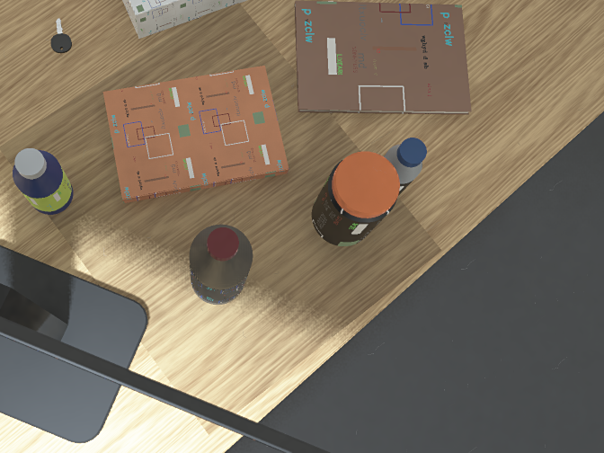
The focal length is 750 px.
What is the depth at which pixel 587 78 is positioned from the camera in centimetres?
101.8

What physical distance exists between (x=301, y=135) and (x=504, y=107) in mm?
272

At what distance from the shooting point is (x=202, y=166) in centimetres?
89.7

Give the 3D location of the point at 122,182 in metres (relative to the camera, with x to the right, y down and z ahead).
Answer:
(-0.213, -0.052, 0.879)

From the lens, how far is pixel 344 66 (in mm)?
962

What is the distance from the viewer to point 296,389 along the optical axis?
151.6 cm

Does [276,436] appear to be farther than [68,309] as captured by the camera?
No

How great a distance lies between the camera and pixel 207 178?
0.89 meters

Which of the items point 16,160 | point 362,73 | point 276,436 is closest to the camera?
point 276,436

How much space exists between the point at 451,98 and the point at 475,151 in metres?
0.07

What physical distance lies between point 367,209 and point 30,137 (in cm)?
42.5

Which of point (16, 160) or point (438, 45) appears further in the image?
point (438, 45)

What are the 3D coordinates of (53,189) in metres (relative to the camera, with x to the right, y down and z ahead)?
(-0.270, -0.041, 0.802)

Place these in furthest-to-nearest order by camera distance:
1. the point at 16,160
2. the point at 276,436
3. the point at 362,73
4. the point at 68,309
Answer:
the point at 362,73
the point at 68,309
the point at 16,160
the point at 276,436

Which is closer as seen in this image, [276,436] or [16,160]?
[276,436]

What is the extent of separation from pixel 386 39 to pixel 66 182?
0.45 metres

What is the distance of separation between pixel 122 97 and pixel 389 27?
35.7cm

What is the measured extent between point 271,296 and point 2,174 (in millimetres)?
355

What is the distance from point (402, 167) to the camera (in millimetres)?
834

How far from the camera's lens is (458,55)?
98.7 centimetres

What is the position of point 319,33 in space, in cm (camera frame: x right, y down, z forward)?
(2.2, -24.9, 96.8)

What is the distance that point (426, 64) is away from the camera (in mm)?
978

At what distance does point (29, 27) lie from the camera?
36.65 inches
